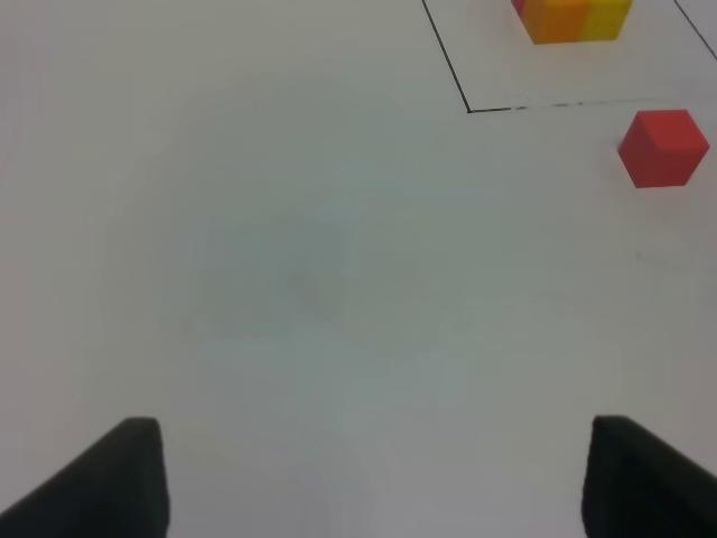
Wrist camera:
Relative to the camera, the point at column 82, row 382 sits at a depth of 382 mm.
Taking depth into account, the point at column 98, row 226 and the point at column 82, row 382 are 115 mm apart.
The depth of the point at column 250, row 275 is 435 mm.
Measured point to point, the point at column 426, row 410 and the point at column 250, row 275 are 141 mm apart.
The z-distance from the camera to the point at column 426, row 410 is 386 mm.
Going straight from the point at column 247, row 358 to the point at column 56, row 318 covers 116 mm.
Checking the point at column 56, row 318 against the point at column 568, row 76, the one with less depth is the point at column 56, row 318.
